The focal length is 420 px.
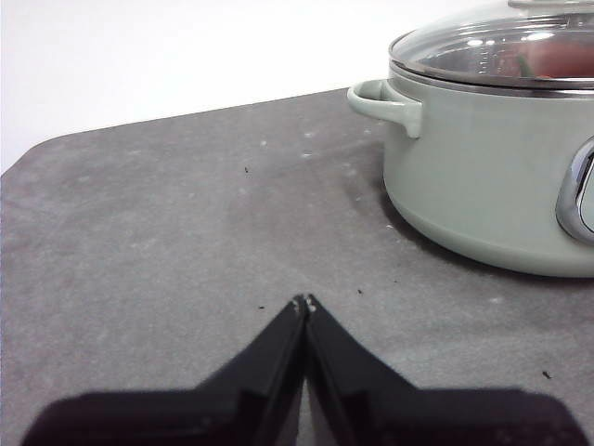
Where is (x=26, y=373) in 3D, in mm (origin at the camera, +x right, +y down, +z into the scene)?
(-185, 101, 282)

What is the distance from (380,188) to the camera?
44.0 centimetres

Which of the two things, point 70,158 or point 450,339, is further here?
point 70,158

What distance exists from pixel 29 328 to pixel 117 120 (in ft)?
1.65

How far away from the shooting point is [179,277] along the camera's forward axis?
35.2 centimetres

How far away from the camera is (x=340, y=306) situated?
302mm

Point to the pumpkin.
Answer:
(558, 61)

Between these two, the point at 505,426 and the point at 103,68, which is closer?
the point at 505,426

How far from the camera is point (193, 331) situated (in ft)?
0.98

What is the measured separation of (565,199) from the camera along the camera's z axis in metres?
0.24

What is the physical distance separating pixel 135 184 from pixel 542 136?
1.449ft

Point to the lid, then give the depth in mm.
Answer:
(464, 51), 385 mm

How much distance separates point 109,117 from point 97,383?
57.9 cm

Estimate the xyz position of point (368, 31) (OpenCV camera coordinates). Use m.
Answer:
(0.114, -0.337, 0.742)

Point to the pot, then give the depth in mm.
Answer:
(484,176), 264 mm

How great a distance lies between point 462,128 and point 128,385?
0.860ft

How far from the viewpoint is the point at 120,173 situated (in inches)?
21.92

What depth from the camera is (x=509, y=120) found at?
239 millimetres

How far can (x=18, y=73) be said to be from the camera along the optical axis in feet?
2.21
